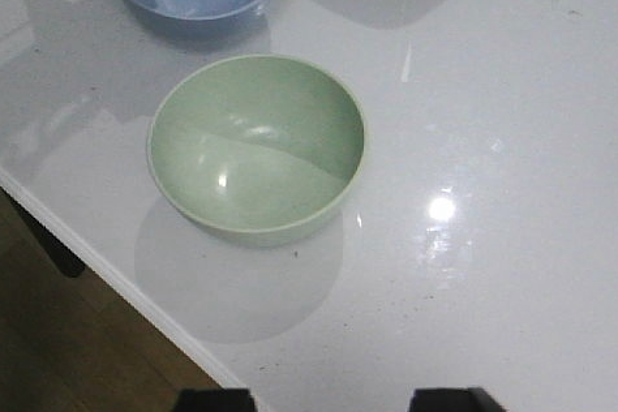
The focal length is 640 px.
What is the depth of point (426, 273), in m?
0.412
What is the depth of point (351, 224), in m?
0.429
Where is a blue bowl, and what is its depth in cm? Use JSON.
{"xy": [181, 0], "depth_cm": 51.4}
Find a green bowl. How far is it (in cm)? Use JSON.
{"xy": [257, 140], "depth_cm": 45.7}
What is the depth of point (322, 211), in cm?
36.4
